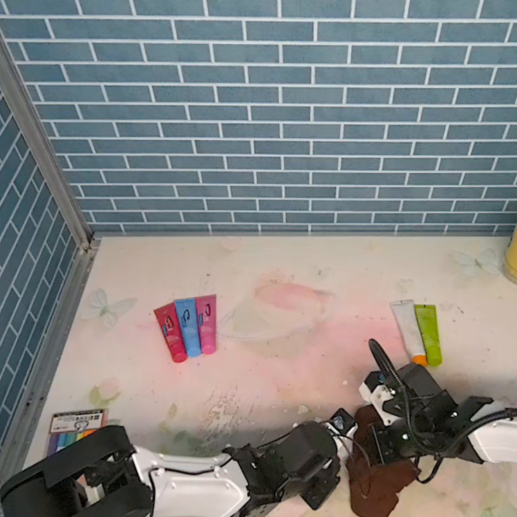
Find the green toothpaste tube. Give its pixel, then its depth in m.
(428, 315), 1.078 m
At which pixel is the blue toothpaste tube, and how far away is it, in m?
(186, 307), 1.080 m
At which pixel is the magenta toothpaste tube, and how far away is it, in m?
(206, 306), 1.081 m
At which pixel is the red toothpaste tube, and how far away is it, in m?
(167, 318), 1.061 m
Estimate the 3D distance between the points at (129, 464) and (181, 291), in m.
0.660
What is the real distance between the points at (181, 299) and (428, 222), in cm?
61.7
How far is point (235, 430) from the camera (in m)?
0.920
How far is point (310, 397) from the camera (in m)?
0.968
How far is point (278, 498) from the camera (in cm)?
66.7
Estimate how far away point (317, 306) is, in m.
1.102
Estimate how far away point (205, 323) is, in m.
1.050
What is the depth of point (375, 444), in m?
0.788
